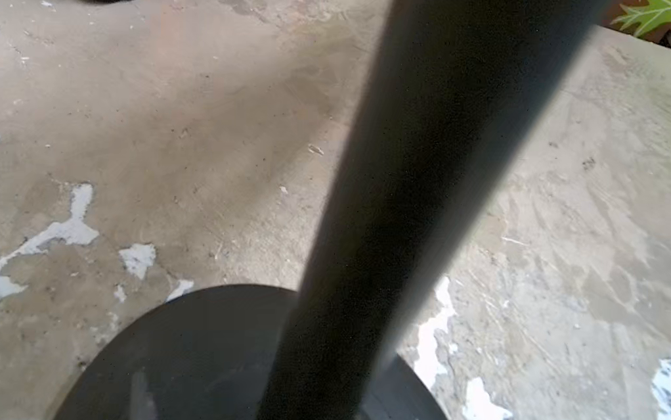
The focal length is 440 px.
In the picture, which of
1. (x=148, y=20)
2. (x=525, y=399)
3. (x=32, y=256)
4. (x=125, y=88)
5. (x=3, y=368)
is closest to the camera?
(x=3, y=368)

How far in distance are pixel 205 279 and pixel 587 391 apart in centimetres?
14.1

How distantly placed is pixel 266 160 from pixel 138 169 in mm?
63

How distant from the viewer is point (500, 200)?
9.88 inches

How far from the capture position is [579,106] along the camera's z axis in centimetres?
36.6

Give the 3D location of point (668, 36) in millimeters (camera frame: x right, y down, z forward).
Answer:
(377, -192, 583)

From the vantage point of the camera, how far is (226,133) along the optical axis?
227 mm

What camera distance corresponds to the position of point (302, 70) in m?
0.298

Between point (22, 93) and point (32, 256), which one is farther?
point (22, 93)

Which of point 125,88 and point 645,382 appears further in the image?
point 125,88

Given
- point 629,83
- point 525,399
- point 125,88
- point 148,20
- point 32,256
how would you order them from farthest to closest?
point 629,83 → point 148,20 → point 125,88 → point 525,399 → point 32,256

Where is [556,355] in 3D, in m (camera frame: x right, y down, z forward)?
(0.079, 0.050, 0.189)

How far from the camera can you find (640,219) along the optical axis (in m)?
0.275

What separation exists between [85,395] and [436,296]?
0.132 m

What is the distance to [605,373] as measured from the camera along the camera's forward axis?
190 mm

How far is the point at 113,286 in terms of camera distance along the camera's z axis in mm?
148

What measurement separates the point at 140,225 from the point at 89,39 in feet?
0.525

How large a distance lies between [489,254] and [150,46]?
0.229m

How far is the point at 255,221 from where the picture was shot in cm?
19.0

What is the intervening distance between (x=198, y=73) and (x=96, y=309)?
0.164 meters

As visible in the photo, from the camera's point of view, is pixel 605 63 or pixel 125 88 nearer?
pixel 125 88

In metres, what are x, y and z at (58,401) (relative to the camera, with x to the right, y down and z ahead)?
(-0.080, 0.052, 0.119)

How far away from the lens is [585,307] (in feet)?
0.695
